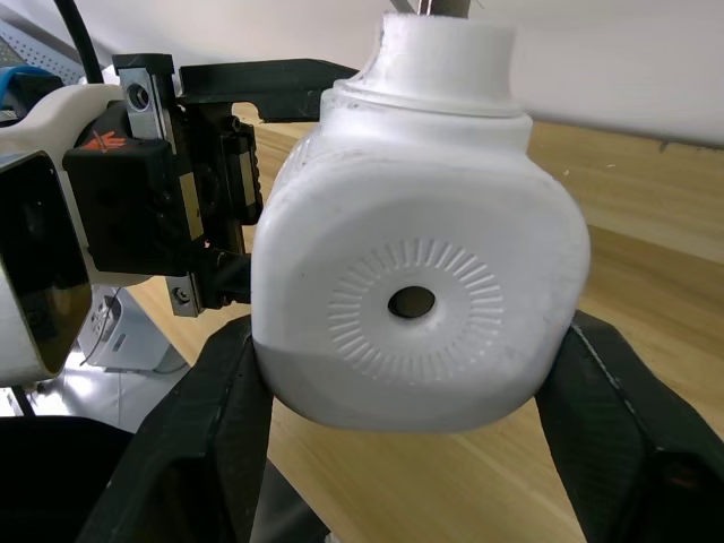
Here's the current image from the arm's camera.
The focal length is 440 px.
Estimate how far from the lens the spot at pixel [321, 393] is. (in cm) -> 8.0 centimetres
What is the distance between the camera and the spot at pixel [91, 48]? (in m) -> 0.146 metres
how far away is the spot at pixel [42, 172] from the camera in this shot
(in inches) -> 3.8 inches
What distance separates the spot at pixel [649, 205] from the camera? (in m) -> 0.225 metres
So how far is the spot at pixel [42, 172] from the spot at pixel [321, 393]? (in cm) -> 8.0 centimetres
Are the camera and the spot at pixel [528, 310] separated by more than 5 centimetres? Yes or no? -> yes
